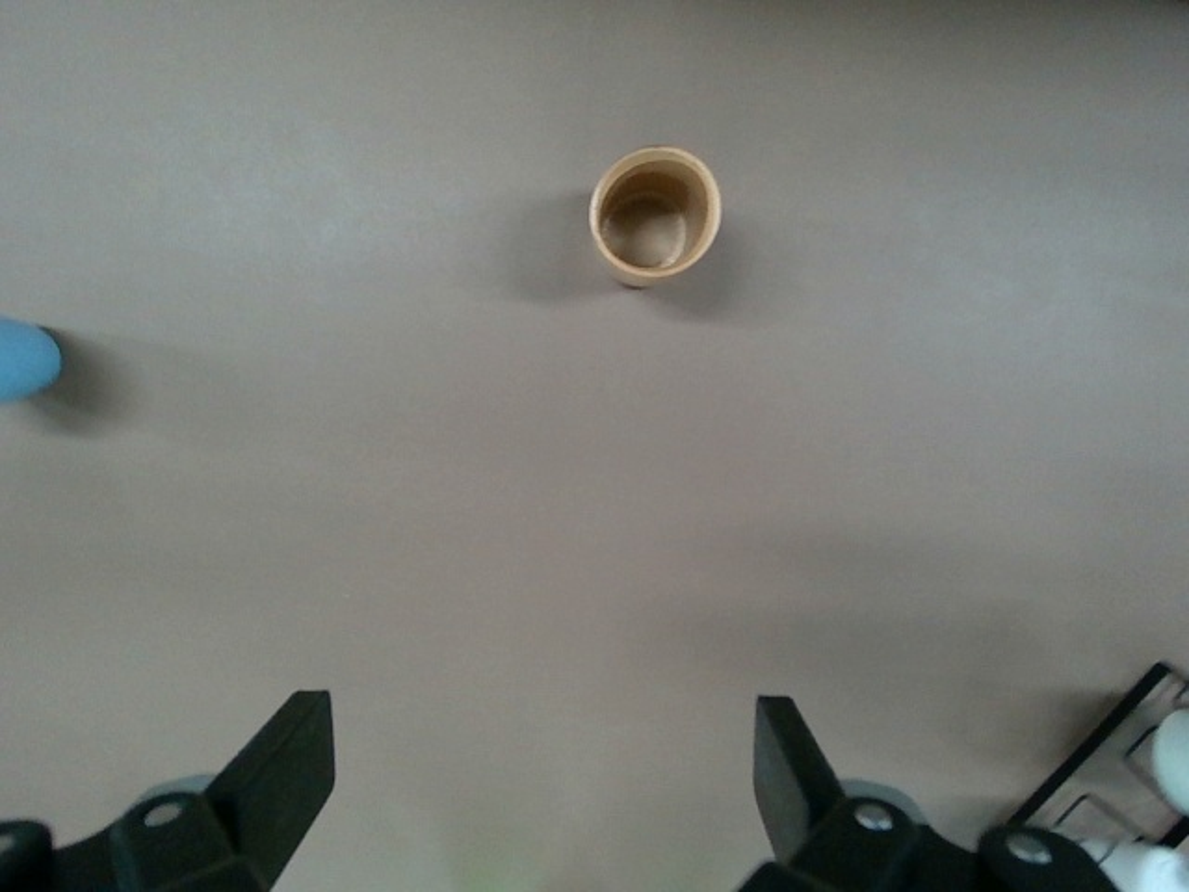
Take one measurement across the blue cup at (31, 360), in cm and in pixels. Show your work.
True size ~ 5.6 cm
Edge pixels: (31, 324), (31, 396)
Apparent size = 396 - 324 = 72 px
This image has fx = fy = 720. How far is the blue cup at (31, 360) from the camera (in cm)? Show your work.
Depth = focal length * true size / apparent size = 720 * 5.6 / 72 = 56.0 cm
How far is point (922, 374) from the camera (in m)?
0.598
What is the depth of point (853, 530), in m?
0.619
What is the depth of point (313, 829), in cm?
66.1
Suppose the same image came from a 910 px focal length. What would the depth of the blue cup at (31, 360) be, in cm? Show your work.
Depth = focal length * true size / apparent size = 910 * 5.6 / 72 = 70.8 cm
